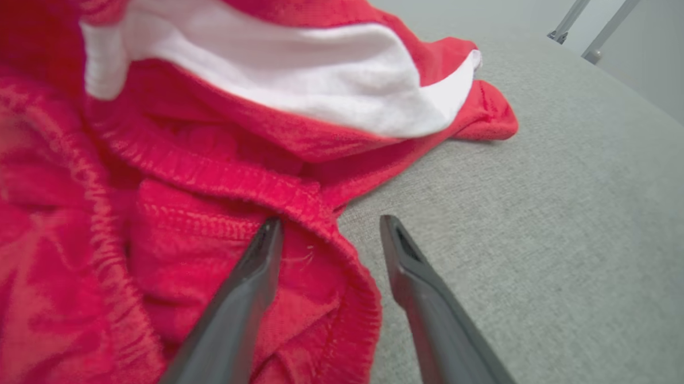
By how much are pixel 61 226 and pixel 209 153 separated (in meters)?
0.047

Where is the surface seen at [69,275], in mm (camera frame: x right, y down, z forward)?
(-78, 24, 77)

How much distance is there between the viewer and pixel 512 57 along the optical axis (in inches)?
12.09

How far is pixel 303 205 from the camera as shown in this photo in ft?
0.320

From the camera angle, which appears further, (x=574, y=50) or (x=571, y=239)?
(x=574, y=50)

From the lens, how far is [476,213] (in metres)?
0.150

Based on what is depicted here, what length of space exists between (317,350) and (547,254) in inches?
4.92

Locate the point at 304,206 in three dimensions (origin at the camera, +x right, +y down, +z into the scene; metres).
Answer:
(-0.013, 0.005, 0.098)

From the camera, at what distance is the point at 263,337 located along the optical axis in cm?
8.6

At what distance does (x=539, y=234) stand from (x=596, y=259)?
0.114 ft

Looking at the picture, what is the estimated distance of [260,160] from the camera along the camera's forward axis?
0.102 m

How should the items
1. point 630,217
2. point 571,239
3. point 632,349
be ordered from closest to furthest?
point 632,349, point 571,239, point 630,217

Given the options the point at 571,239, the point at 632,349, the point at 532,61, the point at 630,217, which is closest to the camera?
the point at 632,349

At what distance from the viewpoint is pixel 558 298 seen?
133mm

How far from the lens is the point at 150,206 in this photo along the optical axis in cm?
8.5

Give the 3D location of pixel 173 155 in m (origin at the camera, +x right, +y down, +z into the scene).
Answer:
(-0.055, -0.012, 0.090)

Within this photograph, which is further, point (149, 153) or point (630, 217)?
point (630, 217)

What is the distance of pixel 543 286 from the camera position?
13.4 centimetres

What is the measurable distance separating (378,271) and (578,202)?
14.4 cm

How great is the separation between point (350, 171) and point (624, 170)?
0.223 meters

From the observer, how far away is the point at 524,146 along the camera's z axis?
19.4cm

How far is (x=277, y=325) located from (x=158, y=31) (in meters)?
0.090

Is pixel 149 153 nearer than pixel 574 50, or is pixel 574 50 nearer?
pixel 149 153
